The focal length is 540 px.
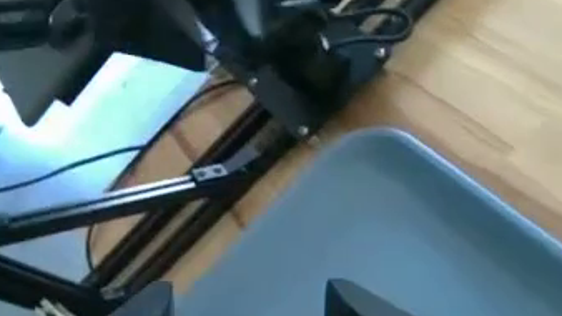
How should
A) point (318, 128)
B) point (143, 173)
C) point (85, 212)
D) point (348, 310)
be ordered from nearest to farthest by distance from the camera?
point (348, 310)
point (85, 212)
point (318, 128)
point (143, 173)

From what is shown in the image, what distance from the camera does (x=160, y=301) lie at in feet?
0.291

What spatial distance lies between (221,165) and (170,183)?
0.207 feet

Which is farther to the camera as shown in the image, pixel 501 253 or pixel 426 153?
pixel 426 153

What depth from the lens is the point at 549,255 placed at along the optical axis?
0.421 meters

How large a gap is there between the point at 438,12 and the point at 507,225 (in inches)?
9.57

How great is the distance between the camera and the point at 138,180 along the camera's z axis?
701 millimetres

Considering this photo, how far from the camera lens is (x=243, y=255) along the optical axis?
1.824ft

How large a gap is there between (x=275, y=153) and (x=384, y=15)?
0.178 metres

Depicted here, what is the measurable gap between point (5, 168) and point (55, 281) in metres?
2.454

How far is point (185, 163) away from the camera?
2.199 feet

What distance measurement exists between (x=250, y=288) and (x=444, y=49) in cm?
30.2

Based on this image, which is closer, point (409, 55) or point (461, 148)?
point (461, 148)

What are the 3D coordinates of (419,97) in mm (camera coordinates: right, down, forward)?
(130, -57, 549)

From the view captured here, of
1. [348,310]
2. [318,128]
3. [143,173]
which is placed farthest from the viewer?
[143,173]

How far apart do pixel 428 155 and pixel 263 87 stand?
21.0cm

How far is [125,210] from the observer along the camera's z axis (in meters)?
0.520

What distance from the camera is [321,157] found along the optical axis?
0.557 m

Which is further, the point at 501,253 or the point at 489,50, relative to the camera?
the point at 489,50

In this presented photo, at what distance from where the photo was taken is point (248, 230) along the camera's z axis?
1.852 ft

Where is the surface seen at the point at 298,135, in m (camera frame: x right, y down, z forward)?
(0.016, -0.022, 0.572)

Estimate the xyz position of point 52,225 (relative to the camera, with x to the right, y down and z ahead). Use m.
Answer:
(-0.216, 0.063, 0.482)

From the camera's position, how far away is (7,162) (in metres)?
2.706
